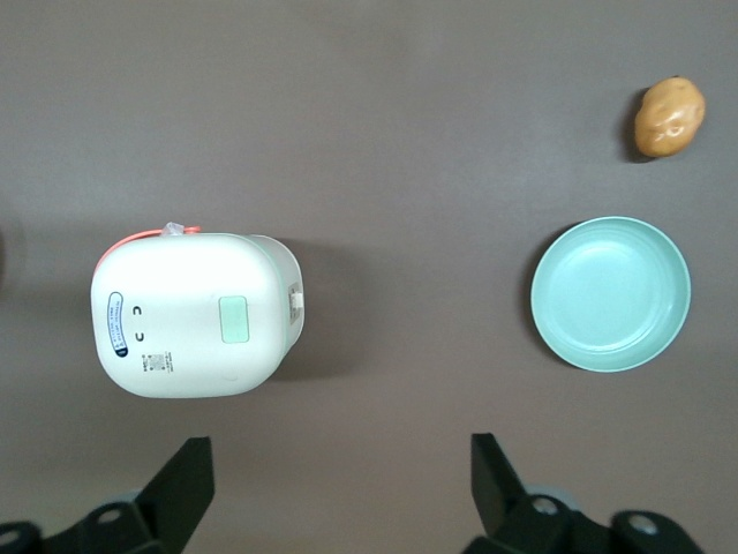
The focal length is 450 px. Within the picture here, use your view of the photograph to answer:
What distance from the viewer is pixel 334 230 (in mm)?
591

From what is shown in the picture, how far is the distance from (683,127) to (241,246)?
510 mm

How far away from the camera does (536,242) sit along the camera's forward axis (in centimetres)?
58.0

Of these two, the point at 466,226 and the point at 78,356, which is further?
the point at 78,356

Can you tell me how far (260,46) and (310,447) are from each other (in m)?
0.54

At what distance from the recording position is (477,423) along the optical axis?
1.997 feet

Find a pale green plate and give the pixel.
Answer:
(610, 293)

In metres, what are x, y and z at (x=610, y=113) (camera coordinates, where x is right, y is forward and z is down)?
(0.300, 0.559, -0.208)

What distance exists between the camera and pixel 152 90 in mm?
581

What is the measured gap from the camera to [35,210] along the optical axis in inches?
23.80

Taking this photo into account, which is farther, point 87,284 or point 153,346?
point 87,284

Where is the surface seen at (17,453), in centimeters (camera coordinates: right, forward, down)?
(-51.9, 64.2, 25.5)

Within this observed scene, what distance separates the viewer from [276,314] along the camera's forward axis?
1.413 feet

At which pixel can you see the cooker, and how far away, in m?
(190, 314), 0.417 m

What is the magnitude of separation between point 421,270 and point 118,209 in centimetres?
41.9

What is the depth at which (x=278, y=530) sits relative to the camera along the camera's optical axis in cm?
63.9

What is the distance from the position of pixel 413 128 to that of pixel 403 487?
491 mm

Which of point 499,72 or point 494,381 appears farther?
point 494,381

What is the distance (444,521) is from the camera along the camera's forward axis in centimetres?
62.6
